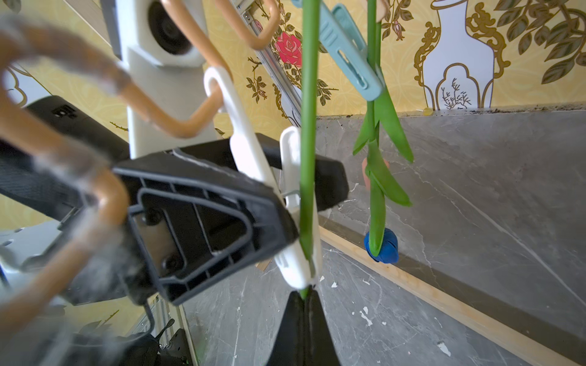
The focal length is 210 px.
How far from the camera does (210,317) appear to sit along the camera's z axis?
0.485 metres

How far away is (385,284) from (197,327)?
44.5cm

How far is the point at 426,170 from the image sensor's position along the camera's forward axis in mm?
412

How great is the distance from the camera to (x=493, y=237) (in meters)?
0.291

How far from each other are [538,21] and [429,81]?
174 millimetres

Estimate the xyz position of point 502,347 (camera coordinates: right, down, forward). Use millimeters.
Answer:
(225, 170, 228)

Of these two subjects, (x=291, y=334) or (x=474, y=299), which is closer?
(x=291, y=334)

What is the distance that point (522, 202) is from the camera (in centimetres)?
29.7

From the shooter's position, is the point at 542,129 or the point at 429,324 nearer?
the point at 429,324

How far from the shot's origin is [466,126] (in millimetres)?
422

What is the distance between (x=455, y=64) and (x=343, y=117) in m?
0.326

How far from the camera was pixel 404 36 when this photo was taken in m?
0.440

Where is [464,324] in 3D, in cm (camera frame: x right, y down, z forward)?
(20.4, 16.3, 25.5)

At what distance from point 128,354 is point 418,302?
478 millimetres

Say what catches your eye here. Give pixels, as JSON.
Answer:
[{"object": "teal peg", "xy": [349, 60]}, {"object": "white peg", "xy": [250, 159]}, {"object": "blue tulip", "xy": [385, 246]}]

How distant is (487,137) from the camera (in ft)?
1.264

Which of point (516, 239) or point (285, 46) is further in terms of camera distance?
point (285, 46)

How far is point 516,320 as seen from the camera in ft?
0.770
